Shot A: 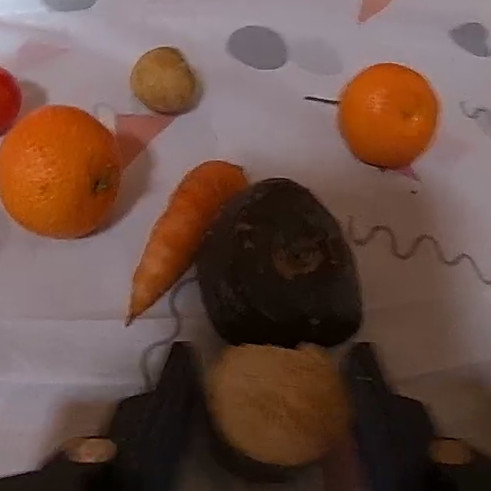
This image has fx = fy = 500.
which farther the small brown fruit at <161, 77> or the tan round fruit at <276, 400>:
small brown fruit
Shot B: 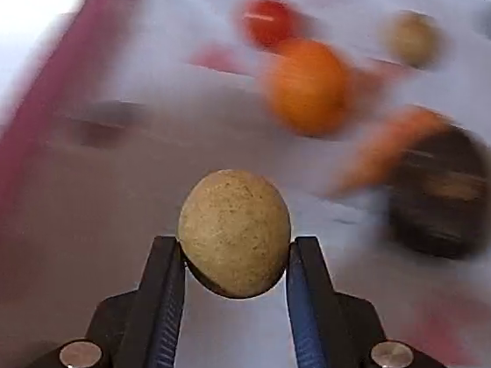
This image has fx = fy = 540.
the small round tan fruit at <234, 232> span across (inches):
1.0
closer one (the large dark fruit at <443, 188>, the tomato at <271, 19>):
large dark fruit
